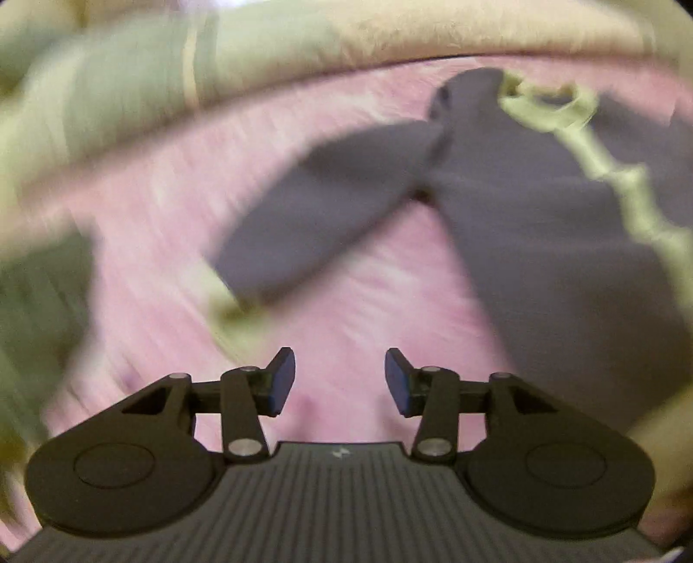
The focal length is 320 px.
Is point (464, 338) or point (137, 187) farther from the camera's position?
point (137, 187)

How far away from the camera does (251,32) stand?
413mm

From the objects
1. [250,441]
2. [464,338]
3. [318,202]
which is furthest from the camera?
[318,202]

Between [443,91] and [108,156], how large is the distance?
58.6 centimetres

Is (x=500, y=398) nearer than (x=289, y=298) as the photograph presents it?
Yes

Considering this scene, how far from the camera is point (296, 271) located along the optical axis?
24.6 cm

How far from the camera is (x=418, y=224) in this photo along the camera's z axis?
0.818 ft

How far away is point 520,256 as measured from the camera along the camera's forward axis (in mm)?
211

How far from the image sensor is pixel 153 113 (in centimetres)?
46.5

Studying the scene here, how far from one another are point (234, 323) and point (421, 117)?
0.951 feet

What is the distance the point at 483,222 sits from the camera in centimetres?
23.5

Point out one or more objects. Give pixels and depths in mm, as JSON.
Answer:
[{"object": "sleeve", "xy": [320, 221], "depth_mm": 260}]

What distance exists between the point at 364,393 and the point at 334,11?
22.50 inches

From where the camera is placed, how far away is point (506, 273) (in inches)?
8.11

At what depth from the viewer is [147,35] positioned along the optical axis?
0.46 meters

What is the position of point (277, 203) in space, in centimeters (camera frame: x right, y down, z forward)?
(-5.7, -7.0, 28.3)

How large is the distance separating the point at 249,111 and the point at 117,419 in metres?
0.45

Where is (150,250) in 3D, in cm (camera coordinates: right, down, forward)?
(-20.1, -3.2, 29.9)
